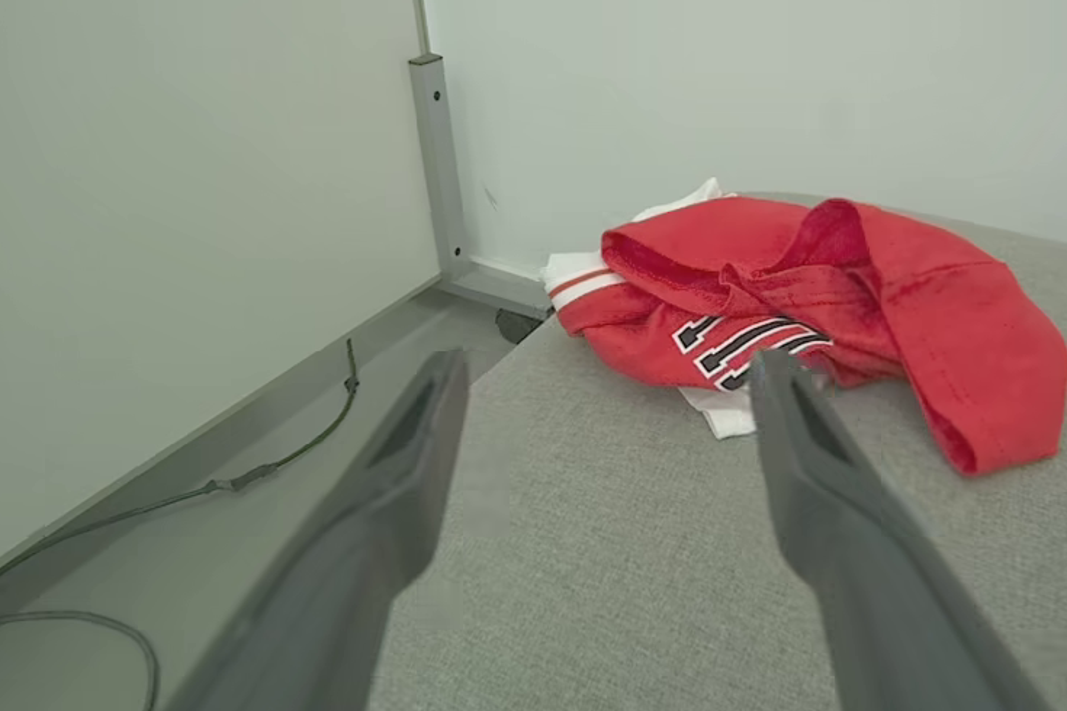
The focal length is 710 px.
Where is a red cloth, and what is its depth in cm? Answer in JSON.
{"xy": [844, 285], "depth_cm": 32.0}
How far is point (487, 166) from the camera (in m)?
0.961
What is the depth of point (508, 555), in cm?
28.9
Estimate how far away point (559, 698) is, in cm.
24.2
